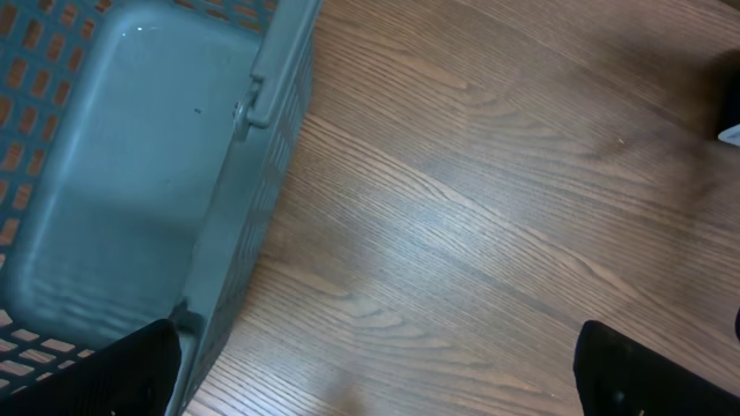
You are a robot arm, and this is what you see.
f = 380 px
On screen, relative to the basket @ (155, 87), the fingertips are lower.
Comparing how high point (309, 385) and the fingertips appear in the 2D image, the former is lower.
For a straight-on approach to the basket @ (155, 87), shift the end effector 9 inches to the left and 0 inches up.
